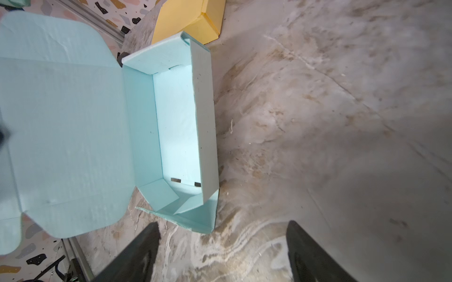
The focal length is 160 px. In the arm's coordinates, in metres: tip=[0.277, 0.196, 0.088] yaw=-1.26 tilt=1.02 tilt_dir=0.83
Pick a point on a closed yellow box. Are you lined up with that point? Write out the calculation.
Closed yellow box: pixel (190, 19)
Spot straight below the gripper: (270, 219)
Error right in the image ≈ -0.074 m
Error up in the image ≈ 0.263 m
Image right, in the arm's axes = (cos(yaw), sin(yaw)) = (cos(-1.26), sin(-1.26)) = (0.306, -0.952)
Image up, in the arm's axes = (-sin(yaw), cos(yaw)) = (0.952, 0.306)
Move = error right * image right + error up * image up = -0.074 * (0.306, -0.952) + 0.263 * (0.952, 0.306) = (0.228, 0.151) m
Target = tip + move = (0.277, 0.196) + (0.228, 0.151) = (0.505, 0.347) m
Distance to move = sqrt(0.228^2 + 0.151^2) = 0.273 m
Lined up (within 0.02 m)? 0.273 >= 0.02, so no
